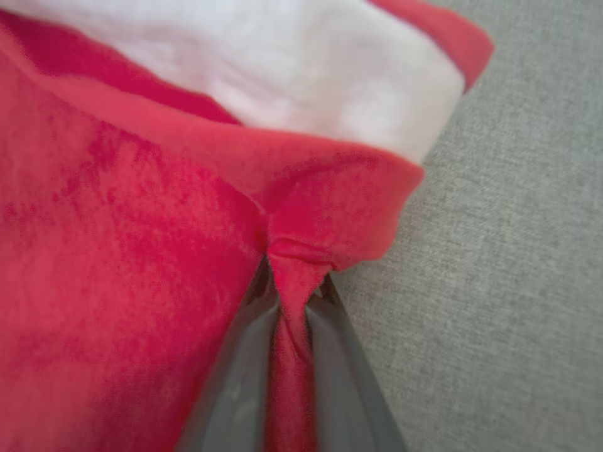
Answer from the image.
depth of point [494, 86]
Answer:
Approximately 0.109 meters
depth of point [487, 98]
Answer:
Approximately 0.107 meters
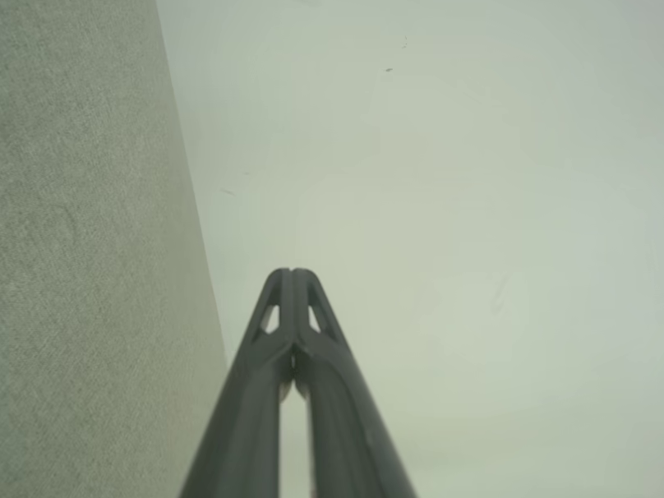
depth of point [345, 23]
Answer:
Approximately 0.530 meters
depth of point [223, 247]
Answer:
Approximately 0.633 meters
